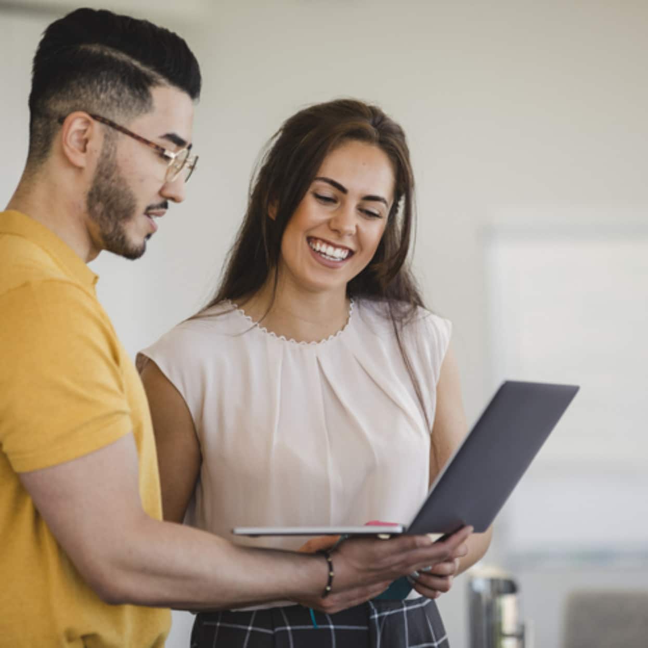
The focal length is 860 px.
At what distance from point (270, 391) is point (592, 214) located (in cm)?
262

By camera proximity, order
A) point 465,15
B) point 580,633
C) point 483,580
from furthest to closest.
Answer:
1. point 465,15
2. point 580,633
3. point 483,580

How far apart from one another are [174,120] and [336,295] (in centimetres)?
64

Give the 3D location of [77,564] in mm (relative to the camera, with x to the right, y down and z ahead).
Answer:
(-292, 284, 1018)

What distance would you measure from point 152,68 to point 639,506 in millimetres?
3165

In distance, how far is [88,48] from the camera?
1234 millimetres

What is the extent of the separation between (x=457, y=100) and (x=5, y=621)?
3256mm

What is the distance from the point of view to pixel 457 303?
3762mm

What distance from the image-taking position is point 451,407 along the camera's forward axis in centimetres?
176

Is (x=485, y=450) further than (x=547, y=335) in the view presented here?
No

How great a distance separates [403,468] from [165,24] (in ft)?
8.38

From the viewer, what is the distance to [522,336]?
3801 mm

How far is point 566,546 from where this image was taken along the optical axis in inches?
146

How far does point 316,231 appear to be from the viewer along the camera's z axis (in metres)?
1.67

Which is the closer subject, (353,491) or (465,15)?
(353,491)

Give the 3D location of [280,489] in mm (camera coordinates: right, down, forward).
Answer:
(-79, 298, 1552)

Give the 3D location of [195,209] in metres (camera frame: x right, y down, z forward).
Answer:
(-0.54, -0.48, 3.62)

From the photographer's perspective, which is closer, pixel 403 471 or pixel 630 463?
pixel 403 471

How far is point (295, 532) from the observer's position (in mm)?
1104

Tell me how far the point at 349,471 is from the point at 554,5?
9.92 ft

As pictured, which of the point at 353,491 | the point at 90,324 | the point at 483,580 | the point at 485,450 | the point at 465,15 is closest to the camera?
the point at 90,324

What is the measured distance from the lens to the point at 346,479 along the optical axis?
5.21ft

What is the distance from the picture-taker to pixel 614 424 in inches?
149
